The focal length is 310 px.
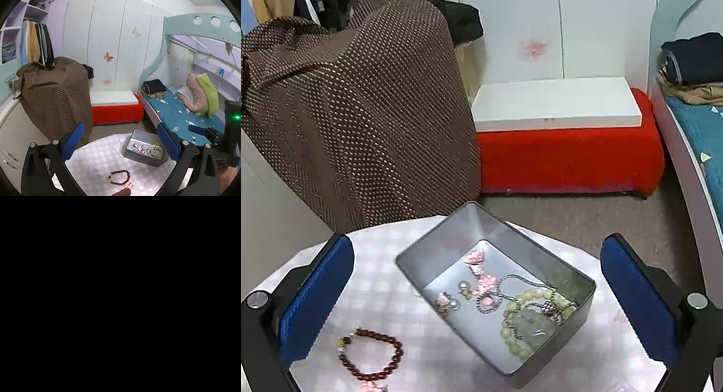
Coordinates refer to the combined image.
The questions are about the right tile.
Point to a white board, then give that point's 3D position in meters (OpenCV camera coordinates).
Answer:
(558, 103), at (0.282, -0.330, 1.066)

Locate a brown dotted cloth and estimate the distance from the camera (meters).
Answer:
[361, 105], 0.572 meters

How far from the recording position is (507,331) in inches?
10.23

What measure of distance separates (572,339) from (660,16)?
1185 mm

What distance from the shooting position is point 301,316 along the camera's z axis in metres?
0.071

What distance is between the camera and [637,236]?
105.7 centimetres

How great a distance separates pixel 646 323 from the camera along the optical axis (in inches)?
3.03

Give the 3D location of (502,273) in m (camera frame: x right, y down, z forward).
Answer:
(0.021, 0.078, 0.306)

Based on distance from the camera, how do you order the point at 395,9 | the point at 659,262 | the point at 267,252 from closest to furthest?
the point at 395,9, the point at 267,252, the point at 659,262

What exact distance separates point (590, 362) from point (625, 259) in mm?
185

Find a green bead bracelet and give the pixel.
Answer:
(509, 332)

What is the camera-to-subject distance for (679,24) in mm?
878

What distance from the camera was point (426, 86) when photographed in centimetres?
77.2

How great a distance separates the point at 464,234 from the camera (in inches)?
12.18

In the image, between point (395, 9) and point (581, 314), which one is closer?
point (581, 314)

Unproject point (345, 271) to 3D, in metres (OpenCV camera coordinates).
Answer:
(-0.050, 0.029, 0.103)

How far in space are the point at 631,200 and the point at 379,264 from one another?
3.632ft

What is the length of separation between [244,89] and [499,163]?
912 mm

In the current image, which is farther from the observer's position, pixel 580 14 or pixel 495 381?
pixel 580 14

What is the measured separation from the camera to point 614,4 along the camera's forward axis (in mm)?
920
